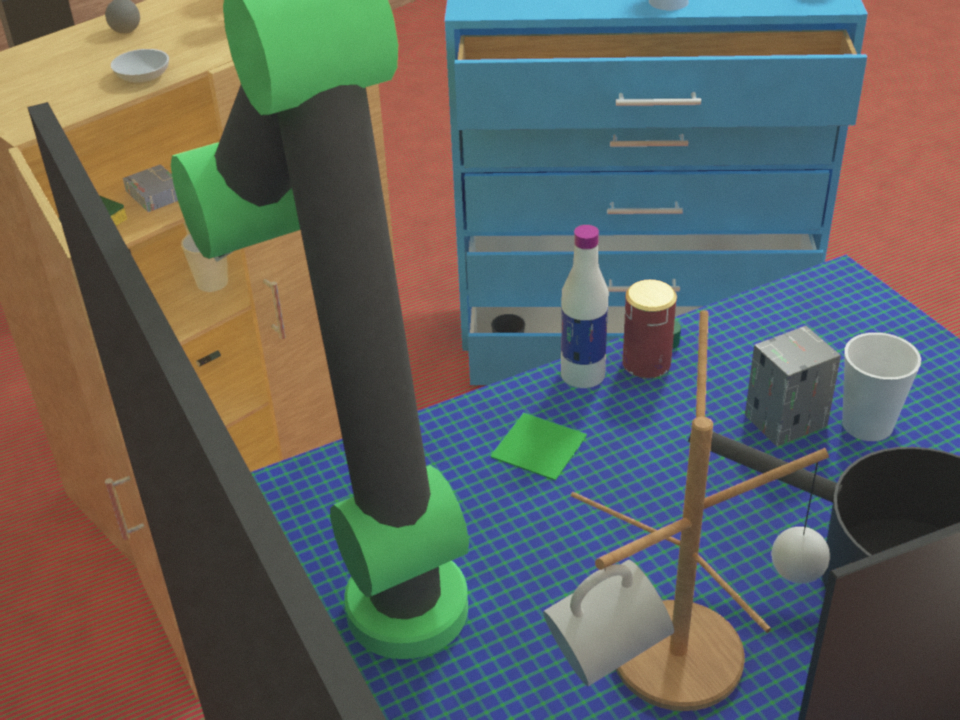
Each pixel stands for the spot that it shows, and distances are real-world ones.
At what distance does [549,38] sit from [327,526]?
1.29 m

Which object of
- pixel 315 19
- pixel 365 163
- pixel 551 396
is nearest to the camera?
pixel 315 19

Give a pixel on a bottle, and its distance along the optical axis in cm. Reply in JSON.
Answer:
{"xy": [584, 314], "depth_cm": 161.2}

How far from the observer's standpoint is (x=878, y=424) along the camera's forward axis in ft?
5.15

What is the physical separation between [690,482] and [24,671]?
1552 mm

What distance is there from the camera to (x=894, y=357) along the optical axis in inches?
62.31

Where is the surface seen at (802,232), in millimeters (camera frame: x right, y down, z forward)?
(687, -272, 2683)

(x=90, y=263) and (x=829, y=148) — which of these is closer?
(x=90, y=263)

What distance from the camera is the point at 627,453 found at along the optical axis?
1.59 m

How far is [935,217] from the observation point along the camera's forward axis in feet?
10.78

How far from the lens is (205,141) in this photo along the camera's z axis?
90.22 inches

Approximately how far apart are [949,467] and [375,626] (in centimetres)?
66.4

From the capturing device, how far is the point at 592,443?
1606 mm

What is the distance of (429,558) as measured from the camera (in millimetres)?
1290

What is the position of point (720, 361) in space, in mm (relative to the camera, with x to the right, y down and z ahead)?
(329, 2, 1724)

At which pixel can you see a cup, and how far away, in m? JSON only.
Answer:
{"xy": [875, 394], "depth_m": 1.532}

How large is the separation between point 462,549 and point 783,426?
488mm

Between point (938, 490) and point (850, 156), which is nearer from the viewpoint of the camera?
point (938, 490)

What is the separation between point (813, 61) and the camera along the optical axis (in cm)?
228.3
